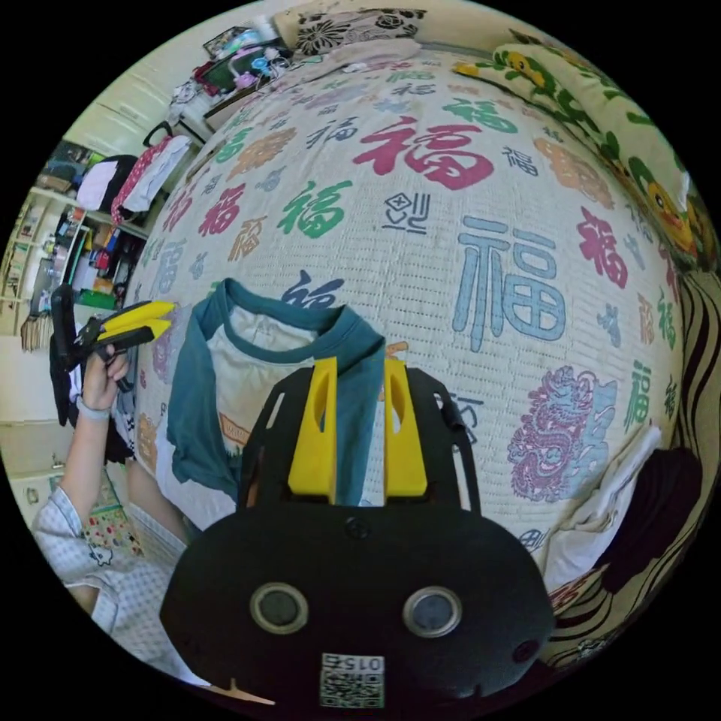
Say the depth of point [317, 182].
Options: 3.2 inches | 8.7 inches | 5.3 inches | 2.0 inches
8.7 inches
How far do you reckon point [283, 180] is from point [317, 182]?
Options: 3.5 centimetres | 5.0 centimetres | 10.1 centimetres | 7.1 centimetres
7.1 centimetres
